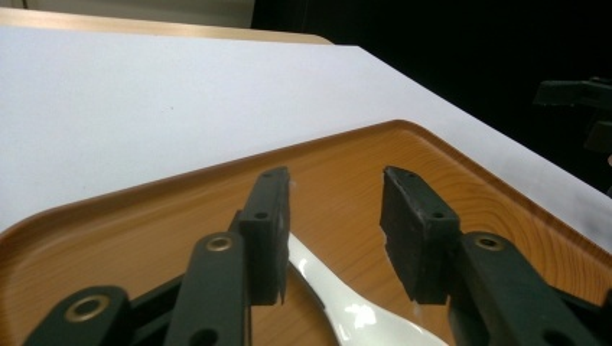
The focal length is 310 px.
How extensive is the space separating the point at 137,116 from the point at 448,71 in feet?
3.721

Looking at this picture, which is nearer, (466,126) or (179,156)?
(179,156)

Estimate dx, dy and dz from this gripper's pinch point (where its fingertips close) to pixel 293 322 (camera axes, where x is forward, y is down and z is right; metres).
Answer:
(0.034, 0.063, -0.016)

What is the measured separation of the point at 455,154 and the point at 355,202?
0.574ft

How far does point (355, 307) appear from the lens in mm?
160

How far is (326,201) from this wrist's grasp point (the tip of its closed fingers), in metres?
0.111

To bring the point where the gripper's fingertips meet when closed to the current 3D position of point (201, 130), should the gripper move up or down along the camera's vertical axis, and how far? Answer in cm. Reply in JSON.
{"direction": "up", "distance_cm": 4.1}

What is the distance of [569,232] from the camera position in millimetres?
294

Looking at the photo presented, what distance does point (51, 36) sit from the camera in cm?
27.6

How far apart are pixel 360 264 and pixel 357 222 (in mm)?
36

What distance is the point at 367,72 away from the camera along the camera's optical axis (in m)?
0.501

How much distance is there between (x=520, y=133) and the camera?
1.018m

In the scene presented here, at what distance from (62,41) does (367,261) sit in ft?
1.047

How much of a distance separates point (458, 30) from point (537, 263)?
1.035 meters

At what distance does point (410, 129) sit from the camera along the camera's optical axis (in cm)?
36.6

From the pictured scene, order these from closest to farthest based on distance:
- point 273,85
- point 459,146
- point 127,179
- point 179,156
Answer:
point 127,179 → point 179,156 → point 273,85 → point 459,146

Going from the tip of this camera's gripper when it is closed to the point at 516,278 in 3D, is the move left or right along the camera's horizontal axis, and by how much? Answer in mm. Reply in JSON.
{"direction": "right", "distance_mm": 29}

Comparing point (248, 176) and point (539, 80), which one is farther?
point (539, 80)

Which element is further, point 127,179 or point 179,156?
point 179,156

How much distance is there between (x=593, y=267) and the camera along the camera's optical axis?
0.276 metres

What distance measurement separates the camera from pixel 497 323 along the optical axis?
51mm

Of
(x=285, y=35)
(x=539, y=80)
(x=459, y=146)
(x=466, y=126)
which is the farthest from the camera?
(x=539, y=80)

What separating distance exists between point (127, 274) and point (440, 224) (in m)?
0.134

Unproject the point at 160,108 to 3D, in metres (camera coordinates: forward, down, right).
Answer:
(0.249, -0.052, -0.116)

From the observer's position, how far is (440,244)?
74mm

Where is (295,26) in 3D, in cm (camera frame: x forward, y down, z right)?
(138.0, -65.0, -4.9)

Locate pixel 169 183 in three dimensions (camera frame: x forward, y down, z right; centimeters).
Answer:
(17.8, 0.6, -7.8)
